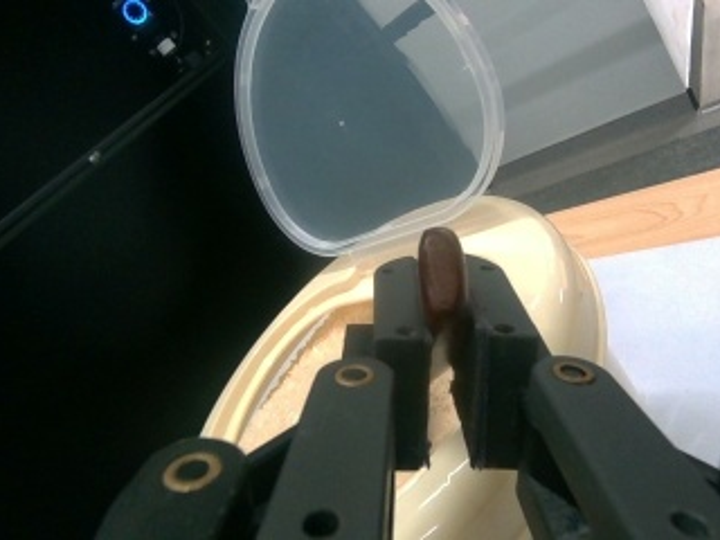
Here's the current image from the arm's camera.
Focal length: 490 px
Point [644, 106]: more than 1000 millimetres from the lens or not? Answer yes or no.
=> Yes
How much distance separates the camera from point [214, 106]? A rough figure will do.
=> Point [214, 106] lies at roughly 1364 millimetres from the camera.
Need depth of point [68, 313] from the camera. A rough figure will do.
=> From the look of it, point [68, 313] is 1077 millimetres from the camera.
